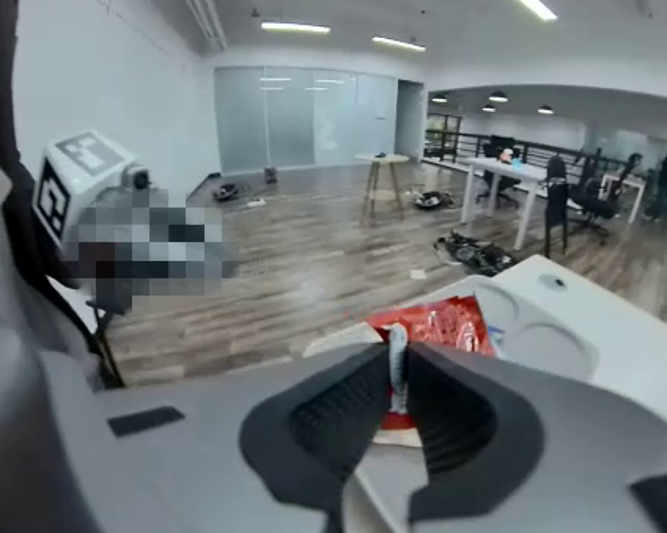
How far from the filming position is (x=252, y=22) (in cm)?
332.2

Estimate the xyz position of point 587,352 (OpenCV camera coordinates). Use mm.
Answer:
(244, 104, 152)

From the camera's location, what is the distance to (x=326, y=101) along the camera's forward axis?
181.29 inches

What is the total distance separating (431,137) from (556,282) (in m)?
6.11

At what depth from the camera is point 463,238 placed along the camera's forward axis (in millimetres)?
1930

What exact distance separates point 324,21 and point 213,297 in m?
5.56

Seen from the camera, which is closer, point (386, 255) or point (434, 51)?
point (386, 255)

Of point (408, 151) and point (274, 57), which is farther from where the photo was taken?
point (408, 151)

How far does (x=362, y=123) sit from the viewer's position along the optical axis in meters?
5.01

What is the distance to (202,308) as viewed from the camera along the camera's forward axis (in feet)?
5.15

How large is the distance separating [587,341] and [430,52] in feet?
23.13

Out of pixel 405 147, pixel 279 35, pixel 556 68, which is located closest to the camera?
pixel 556 68

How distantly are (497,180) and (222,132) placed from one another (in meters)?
5.17

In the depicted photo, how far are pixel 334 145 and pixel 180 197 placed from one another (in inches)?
137.06

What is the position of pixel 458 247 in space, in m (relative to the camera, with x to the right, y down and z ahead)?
(1.036, -0.136, 1.799)

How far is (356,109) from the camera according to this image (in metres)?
4.81

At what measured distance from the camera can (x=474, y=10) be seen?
2.28 metres

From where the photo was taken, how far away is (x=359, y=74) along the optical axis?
14.326 ft

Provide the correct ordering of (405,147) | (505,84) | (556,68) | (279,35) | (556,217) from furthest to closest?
(405,147), (279,35), (505,84), (556,68), (556,217)

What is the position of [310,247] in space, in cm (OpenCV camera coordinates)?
(-20.7, -16.6, 218.3)

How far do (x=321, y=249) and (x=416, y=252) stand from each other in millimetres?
832

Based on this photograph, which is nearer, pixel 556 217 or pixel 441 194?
pixel 556 217

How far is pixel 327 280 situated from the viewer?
176.4 cm
